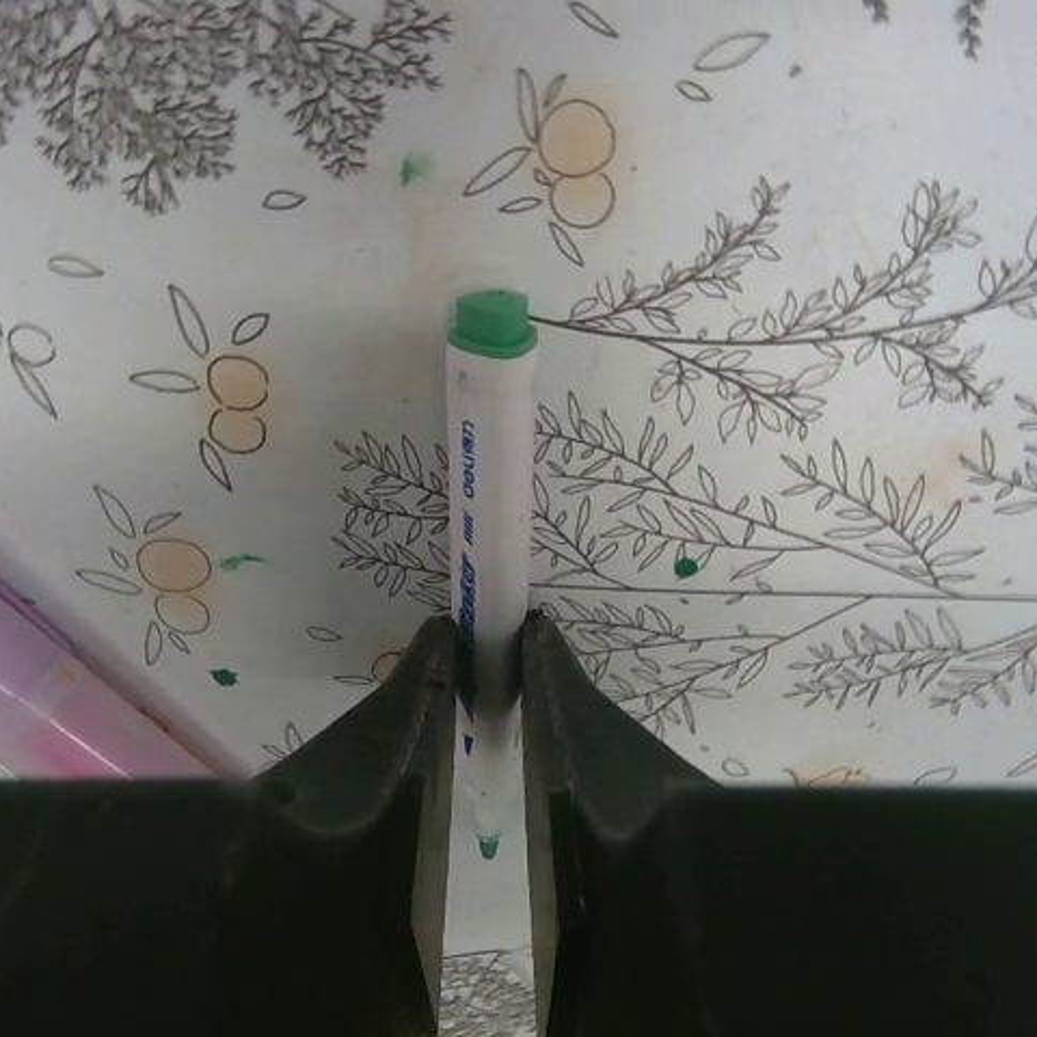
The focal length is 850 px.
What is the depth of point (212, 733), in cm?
16.4
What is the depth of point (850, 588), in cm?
14.6
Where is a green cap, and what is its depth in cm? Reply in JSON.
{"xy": [491, 325], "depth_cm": 11.4}
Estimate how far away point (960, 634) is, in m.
0.149
